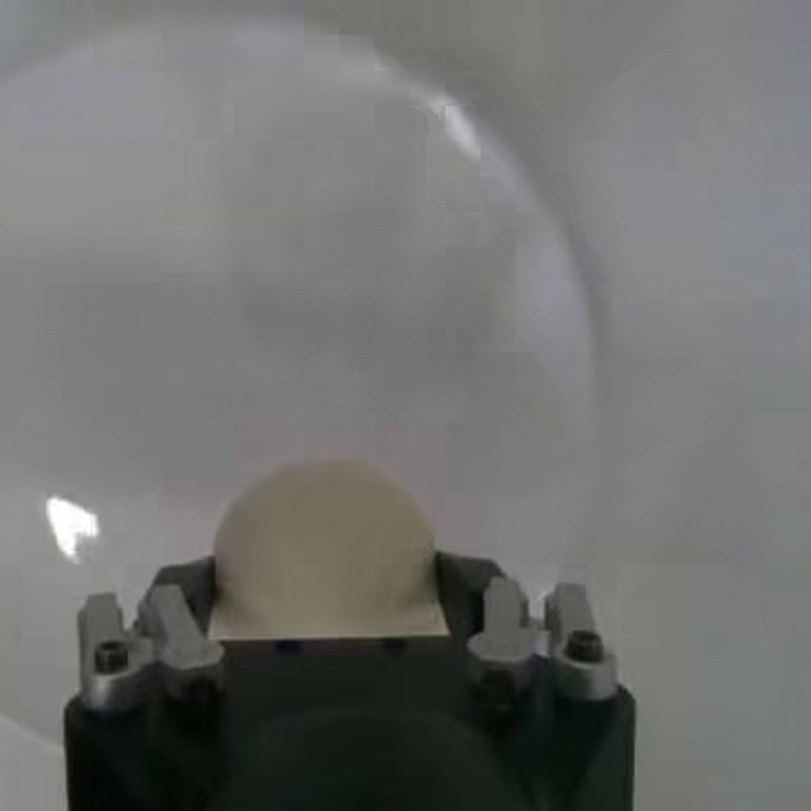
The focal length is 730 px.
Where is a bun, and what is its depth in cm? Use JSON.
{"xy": [325, 545], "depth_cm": 23.2}
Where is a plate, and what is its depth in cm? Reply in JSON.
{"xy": [42, 331], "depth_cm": 33.8}
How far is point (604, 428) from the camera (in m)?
0.372
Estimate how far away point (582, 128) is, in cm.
37.1
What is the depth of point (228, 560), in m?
0.232
